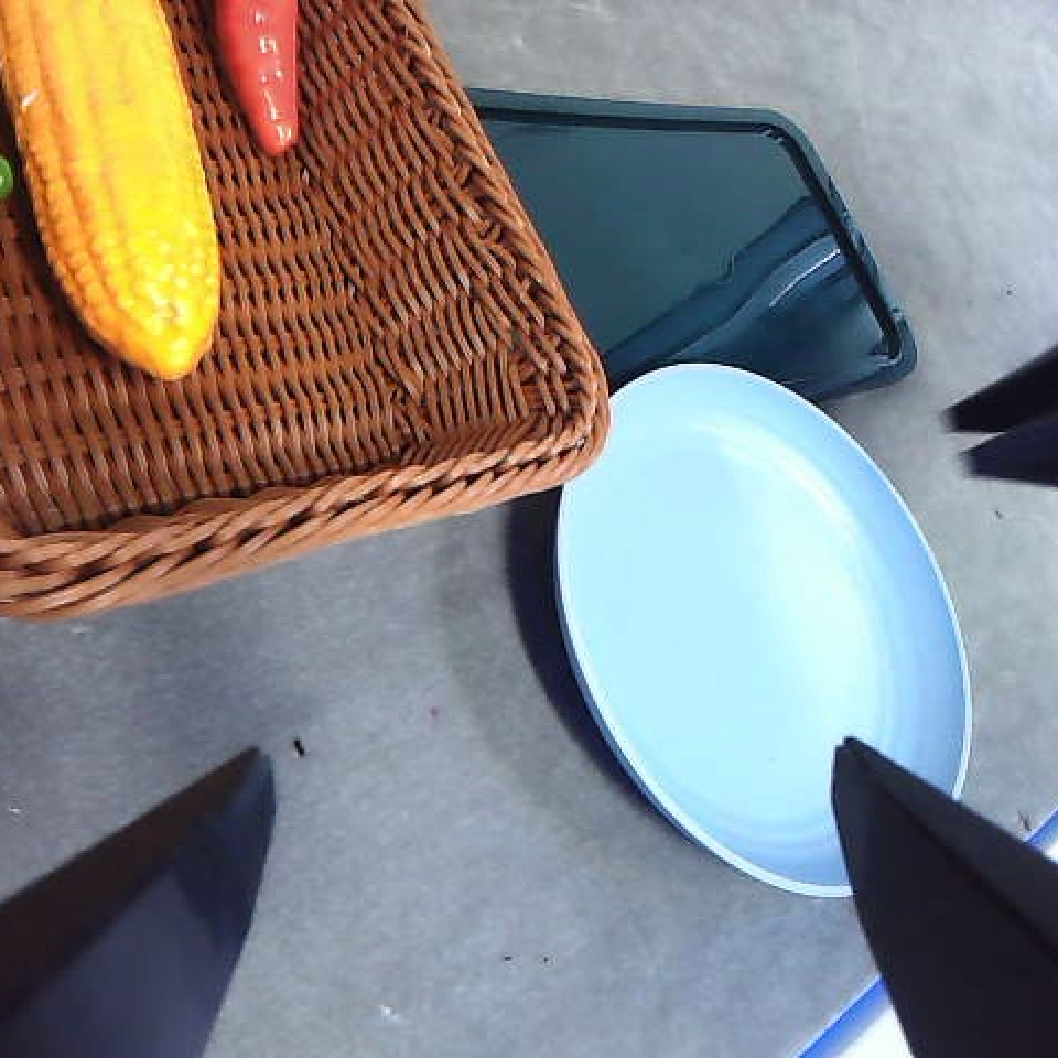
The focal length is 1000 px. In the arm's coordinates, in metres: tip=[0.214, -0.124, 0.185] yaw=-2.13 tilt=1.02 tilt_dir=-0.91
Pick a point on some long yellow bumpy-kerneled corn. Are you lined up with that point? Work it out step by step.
Long yellow bumpy-kerneled corn: pixel (106, 175)
Going straight down, the gripper lands at: (232, 975)
Gap right in the image ≈ -0.078 m
Gap up in the image ≈ 0.172 m
Image right, in the arm's axes = (cos(yaw), sin(yaw)) = (cos(-2.13), sin(-2.13)) = (-0.531, -0.848)
Image up, in the arm's axes = (-sin(yaw), cos(yaw)) = (0.848, -0.531)
Move = gap right × image right + gap up × image up = -0.078 × (-0.531, -0.848) + 0.172 × (0.848, -0.531) = (0.187, -0.025) m
New position = tip + move = (0.214, -0.124) + (0.187, -0.025) = (0.401, -0.149) m
Length of the move = √(0.187² + (-0.025)²) = 0.189 m
Lined up (within 0.02 m)? 0.189 ≥ 0.02, so no
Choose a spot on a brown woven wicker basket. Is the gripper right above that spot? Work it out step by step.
Brown woven wicker basket: pixel (384, 474)
Going straight down, the gripper lands at: (232, 975)
Gap right in the image ≈ 0.002 m
Gap up in the image ≈ 0.106 m
Image right, in the arm's axes = (cos(yaw), sin(yaw)) = (cos(-2.13), sin(-2.13)) = (-0.531, -0.848)
Image up, in the arm's axes = (-sin(yaw), cos(yaw)) = (0.848, -0.531)
Move = gap right × image right + gap up × image up = 0.002 × (-0.531, -0.848) + 0.106 × (0.848, -0.531) = (0.089, -0.058) m
New position = tip + move = (0.214, -0.124) + (0.089, -0.058) = (0.303, -0.182) m
Length of the move = √(0.089² + (-0.058)²) = 0.106 m
Lined up (within 0.02 m)? 0.106 ≥ 0.02, so no
